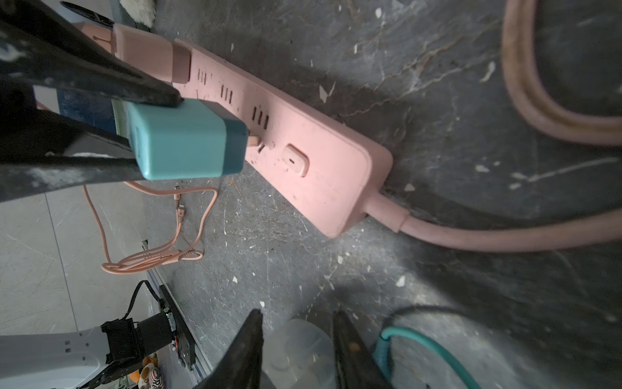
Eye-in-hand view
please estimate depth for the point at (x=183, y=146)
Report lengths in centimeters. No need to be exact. 9 centimeters
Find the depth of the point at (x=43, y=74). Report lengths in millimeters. 78 millimeters
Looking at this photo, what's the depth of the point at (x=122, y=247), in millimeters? 635 millimeters
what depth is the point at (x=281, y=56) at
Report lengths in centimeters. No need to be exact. 15 centimeters
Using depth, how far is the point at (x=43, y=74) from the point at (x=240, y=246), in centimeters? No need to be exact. 18 centimeters
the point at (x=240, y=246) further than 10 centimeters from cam yes
